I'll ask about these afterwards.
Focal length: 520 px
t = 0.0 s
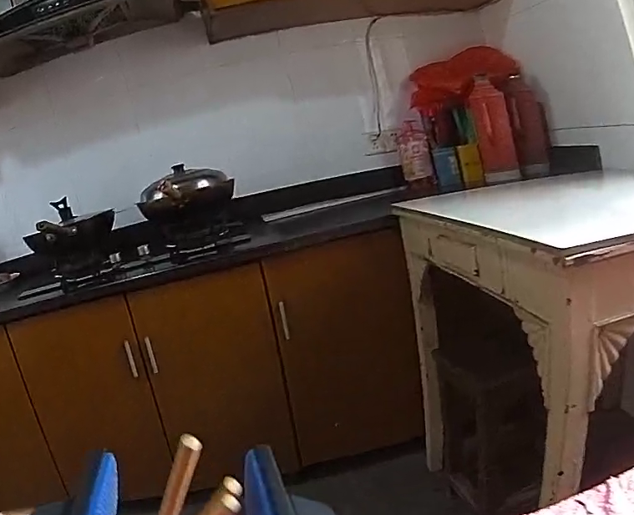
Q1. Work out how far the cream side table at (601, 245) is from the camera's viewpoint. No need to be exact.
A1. 63 centimetres.

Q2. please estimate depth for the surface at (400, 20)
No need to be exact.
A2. 195 centimetres.

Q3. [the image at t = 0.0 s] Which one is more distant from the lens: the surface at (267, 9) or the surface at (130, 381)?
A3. The surface at (267, 9).

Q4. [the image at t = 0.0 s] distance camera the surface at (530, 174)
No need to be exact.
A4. 173 centimetres.

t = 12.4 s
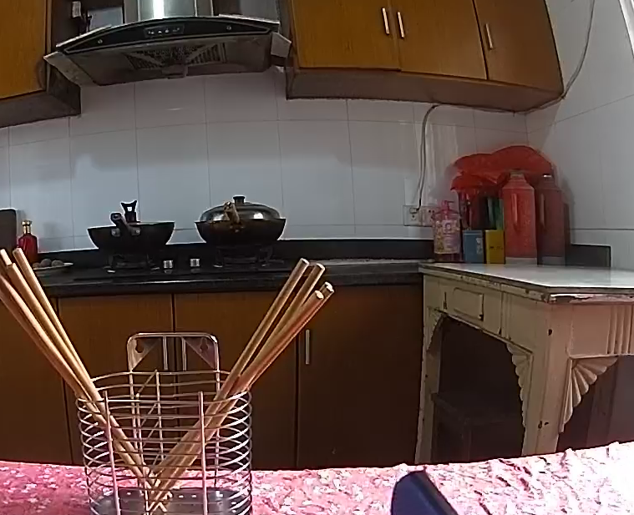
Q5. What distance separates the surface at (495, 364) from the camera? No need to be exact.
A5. 147 centimetres.

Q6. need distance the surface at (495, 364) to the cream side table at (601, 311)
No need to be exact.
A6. 68 centimetres.

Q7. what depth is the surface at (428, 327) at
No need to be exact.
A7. 154 centimetres.

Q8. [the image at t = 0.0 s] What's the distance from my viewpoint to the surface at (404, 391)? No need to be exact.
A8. 153 centimetres.

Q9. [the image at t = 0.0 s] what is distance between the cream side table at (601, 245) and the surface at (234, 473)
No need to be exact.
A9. 126 centimetres.

